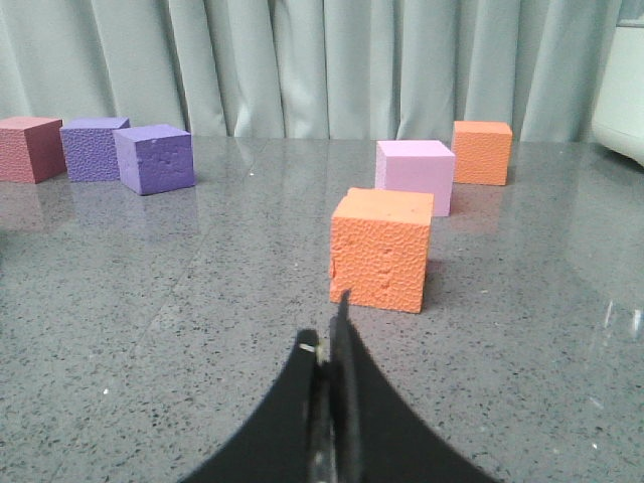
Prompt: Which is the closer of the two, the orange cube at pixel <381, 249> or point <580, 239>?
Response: the orange cube at pixel <381, 249>

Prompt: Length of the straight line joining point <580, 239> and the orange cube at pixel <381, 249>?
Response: 21.7 centimeters

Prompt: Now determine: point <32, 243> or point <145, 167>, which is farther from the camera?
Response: point <145, 167>

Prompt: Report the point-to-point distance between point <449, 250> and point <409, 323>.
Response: 11.7 centimeters

